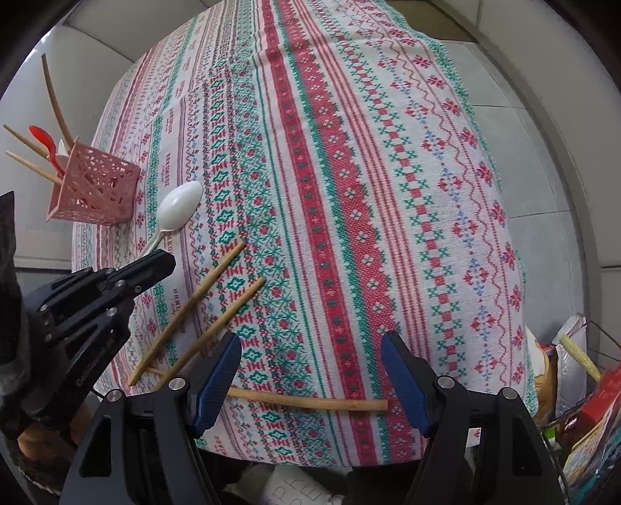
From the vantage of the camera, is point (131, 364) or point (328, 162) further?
point (131, 364)

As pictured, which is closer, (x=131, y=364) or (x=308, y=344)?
(x=308, y=344)

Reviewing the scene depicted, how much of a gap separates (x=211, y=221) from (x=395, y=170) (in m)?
0.143

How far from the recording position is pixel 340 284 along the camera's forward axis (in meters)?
0.149

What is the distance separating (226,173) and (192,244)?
0.065 metres

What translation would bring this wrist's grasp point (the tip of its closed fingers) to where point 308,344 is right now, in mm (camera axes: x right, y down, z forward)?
(-3, 11, 26)

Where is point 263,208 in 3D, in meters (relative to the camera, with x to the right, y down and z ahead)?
(-0.034, -0.046, 0.163)

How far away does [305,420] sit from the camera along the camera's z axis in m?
0.155

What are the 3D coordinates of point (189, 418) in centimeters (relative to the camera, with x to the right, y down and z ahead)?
(-4.1, 4.8, 6.1)

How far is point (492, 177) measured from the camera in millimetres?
120

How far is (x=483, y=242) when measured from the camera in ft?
0.401

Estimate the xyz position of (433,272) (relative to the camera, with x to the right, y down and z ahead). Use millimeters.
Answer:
(74, 0, 132)

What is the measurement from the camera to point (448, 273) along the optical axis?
130 millimetres

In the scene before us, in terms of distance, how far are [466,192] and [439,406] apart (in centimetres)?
12.7

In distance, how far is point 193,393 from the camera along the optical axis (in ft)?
0.229

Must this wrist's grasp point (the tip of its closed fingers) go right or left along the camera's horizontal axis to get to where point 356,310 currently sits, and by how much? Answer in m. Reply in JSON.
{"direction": "right", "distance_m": 0.027}

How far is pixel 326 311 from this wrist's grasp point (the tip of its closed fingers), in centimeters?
2.6

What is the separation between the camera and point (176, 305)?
188 mm

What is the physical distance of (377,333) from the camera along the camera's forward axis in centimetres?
14.3

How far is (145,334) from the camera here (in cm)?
20.2

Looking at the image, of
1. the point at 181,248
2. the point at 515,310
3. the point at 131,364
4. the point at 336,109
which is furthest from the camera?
the point at 131,364

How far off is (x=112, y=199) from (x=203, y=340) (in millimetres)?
186

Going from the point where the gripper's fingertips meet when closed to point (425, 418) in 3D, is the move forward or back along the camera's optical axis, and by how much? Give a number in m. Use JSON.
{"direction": "back", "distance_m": 0.067}

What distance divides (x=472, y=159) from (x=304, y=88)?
0.142 meters

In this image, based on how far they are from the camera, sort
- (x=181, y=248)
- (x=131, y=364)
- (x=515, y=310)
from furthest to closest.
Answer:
(x=131, y=364)
(x=181, y=248)
(x=515, y=310)

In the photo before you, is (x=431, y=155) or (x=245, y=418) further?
(x=245, y=418)
